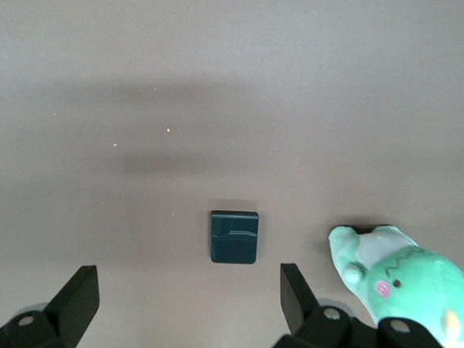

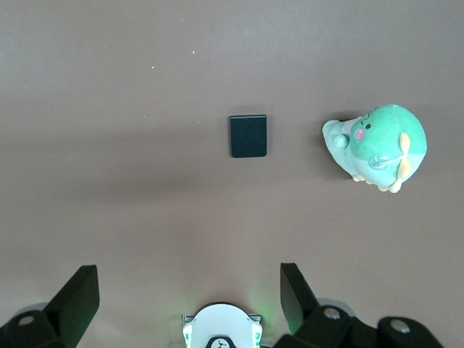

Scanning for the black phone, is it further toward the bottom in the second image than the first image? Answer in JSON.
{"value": "no"}
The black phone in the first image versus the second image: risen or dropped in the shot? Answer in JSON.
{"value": "dropped"}
